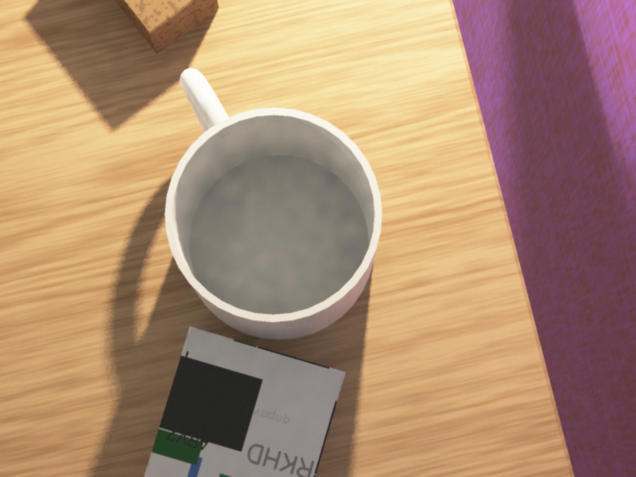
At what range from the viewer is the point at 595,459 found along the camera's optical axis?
1.024 meters

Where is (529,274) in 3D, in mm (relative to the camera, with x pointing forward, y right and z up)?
(1114, 153, -26)

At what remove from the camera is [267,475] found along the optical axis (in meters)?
0.692

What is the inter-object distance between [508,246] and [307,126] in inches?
5.08

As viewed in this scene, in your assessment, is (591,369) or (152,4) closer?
(152,4)

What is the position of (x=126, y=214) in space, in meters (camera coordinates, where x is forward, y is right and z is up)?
(0.739, -0.091, 0.012)

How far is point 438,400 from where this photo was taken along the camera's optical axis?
28.56 inches

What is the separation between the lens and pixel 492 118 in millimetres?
1119

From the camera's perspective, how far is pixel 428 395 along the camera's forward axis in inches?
28.57

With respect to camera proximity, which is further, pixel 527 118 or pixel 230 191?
pixel 527 118

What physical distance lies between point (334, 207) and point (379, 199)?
0.088 m

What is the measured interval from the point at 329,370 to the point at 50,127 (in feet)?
0.595

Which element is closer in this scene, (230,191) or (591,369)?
(230,191)

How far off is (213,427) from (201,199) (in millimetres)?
111

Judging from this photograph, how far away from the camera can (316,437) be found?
2.280ft

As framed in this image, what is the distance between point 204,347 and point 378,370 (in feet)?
0.280

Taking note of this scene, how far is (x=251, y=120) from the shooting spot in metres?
0.659

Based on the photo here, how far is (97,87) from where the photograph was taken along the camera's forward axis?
74.8cm

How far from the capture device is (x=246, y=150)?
28.18 inches

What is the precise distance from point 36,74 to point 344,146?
0.178m

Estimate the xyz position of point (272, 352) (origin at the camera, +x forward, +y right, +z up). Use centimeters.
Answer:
(70.1, -2.1, -5.2)
